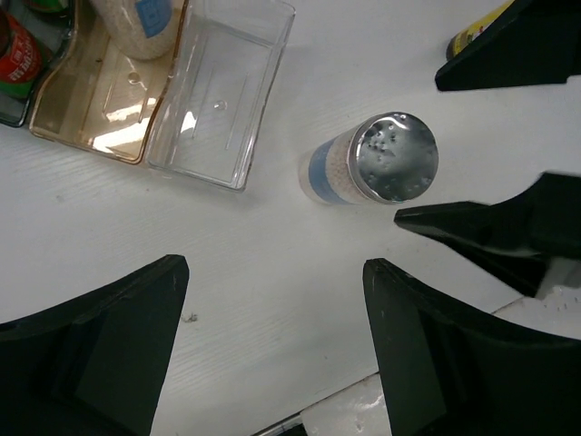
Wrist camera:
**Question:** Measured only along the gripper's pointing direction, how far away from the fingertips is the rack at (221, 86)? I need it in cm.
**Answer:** 23.4 cm.

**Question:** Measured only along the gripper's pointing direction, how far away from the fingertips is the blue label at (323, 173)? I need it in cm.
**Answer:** 11.7 cm.

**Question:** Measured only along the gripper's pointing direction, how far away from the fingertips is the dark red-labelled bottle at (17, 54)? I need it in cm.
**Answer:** 15.9 cm.

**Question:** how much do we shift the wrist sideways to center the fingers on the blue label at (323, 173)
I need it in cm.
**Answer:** Right 3.2 cm.

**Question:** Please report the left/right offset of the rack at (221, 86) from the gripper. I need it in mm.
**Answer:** Left 58 mm.

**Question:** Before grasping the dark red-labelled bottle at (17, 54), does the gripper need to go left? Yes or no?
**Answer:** Yes.

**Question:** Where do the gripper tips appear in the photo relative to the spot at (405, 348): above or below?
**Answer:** Above.

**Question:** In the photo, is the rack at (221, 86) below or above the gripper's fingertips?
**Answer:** Above.

